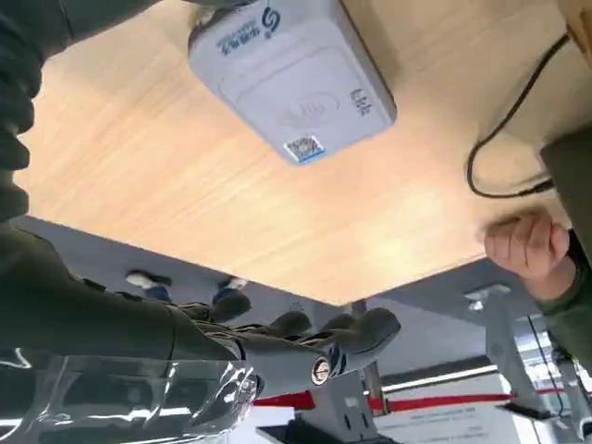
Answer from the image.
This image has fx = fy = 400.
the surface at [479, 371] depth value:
576.8 cm
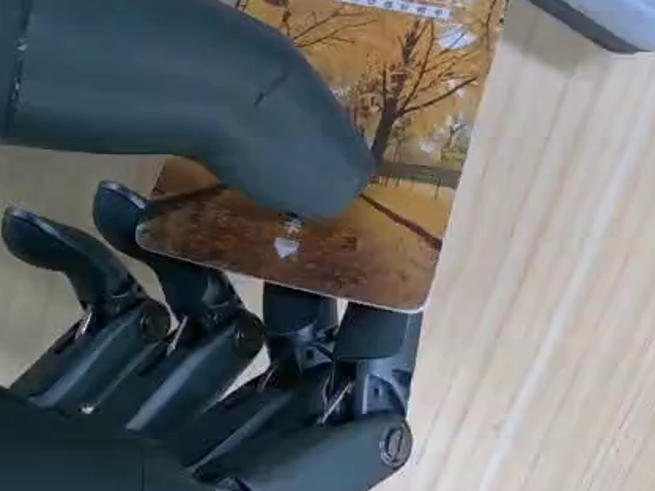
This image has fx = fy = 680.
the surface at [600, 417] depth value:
20.7 cm
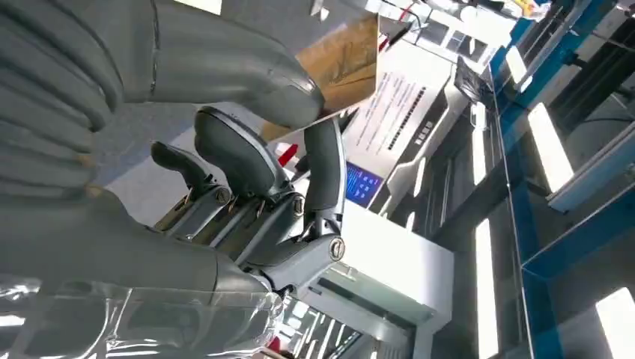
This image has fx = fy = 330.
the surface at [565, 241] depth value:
217.8 cm
